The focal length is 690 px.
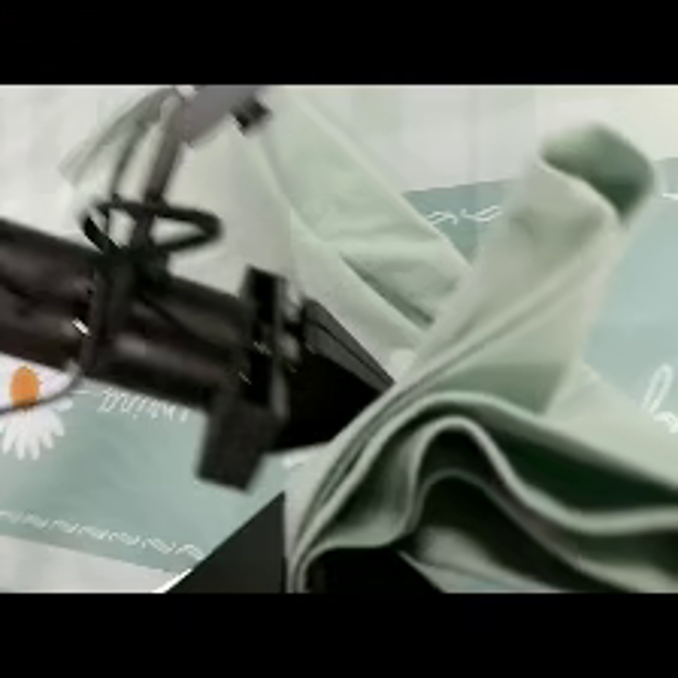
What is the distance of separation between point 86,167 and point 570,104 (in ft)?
1.247

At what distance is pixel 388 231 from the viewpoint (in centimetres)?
43.3

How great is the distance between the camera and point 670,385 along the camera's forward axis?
352 mm

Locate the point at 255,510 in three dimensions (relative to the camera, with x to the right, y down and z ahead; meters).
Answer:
(-0.026, 0.090, 0.472)

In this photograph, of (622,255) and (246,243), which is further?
(246,243)

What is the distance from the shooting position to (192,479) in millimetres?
503

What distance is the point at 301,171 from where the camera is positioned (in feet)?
1.549

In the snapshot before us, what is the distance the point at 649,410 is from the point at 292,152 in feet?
0.909

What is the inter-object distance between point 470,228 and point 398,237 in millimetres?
45

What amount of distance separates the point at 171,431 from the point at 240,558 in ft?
1.240

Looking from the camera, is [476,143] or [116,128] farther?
[116,128]

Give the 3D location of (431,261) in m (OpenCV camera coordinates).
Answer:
(0.082, -0.069, 0.416)

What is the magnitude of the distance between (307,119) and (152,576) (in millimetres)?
346

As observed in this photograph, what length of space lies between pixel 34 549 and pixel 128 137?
349 mm

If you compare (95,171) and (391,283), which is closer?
(391,283)

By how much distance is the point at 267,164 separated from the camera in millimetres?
485

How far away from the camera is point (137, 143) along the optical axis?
0.547 metres

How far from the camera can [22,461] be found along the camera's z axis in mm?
599

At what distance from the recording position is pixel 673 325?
0.353m

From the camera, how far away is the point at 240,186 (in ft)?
1.632

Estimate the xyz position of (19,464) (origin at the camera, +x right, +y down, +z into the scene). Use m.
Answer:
(-0.238, 0.076, 0.601)
